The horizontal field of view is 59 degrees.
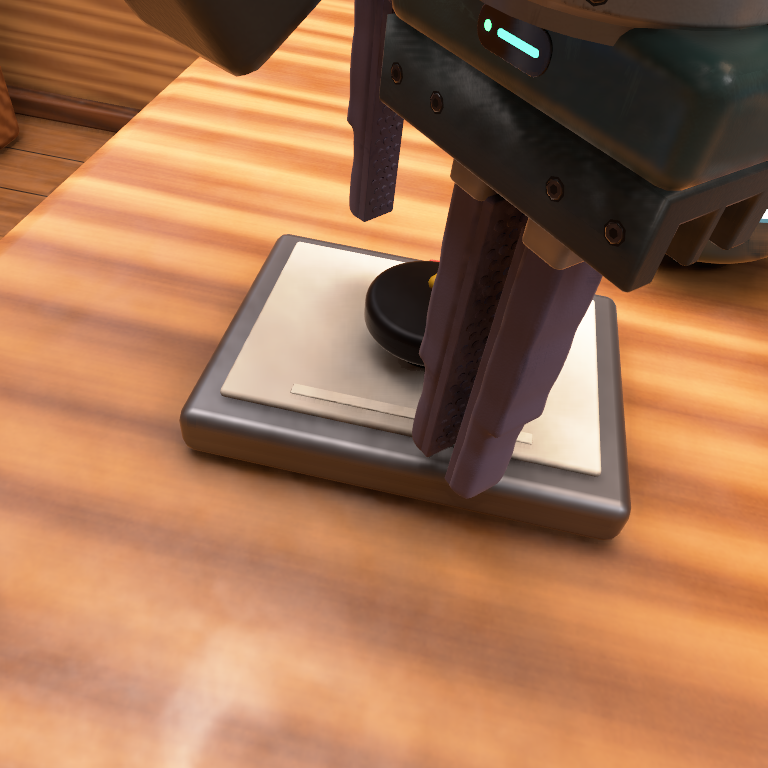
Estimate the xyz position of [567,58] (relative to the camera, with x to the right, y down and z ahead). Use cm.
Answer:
(3.0, -5.4, 11.2)

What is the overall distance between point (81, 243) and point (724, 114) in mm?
326

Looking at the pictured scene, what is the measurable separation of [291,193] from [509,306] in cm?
27.0

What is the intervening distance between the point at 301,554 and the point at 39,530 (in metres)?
0.091

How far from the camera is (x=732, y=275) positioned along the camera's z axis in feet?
1.265

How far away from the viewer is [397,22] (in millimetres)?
146

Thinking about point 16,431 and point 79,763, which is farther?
point 16,431

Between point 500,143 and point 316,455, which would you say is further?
point 316,455

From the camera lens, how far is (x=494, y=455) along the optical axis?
205 mm

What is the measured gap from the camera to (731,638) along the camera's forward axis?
0.756ft

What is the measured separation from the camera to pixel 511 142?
130 mm

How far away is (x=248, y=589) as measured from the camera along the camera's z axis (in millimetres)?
226

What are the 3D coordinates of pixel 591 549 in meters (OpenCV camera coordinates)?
(0.077, 0.061, 0.250)

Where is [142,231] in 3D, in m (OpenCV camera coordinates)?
(-0.129, -0.082, 0.360)

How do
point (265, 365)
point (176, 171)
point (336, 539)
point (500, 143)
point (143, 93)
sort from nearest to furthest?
point (500, 143) → point (336, 539) → point (265, 365) → point (176, 171) → point (143, 93)

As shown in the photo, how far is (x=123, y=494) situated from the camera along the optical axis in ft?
0.810

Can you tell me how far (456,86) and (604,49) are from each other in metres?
0.038

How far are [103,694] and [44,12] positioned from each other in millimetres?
2015

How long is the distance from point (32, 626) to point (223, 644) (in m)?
0.060

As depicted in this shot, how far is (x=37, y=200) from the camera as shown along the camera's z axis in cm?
162.1

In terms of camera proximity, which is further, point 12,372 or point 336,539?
point 12,372

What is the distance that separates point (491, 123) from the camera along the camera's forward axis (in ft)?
0.436

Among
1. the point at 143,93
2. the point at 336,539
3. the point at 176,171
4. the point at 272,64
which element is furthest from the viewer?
the point at 143,93
